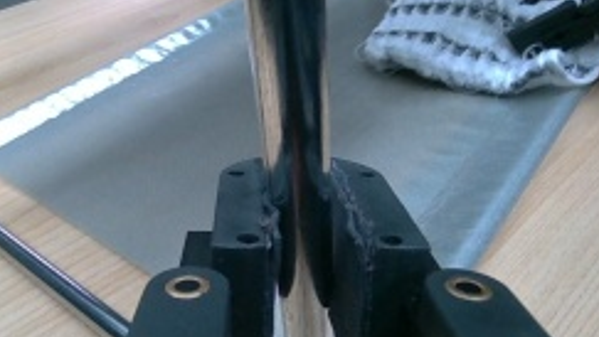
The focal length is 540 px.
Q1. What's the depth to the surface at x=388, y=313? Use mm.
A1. The surface at x=388, y=313 sits about 78 mm away.

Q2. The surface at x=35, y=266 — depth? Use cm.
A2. I'd say 21.5 cm.

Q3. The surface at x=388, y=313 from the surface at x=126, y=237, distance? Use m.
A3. It comes to 0.178 m.

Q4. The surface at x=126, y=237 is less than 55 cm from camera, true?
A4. yes

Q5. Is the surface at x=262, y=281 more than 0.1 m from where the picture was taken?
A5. no

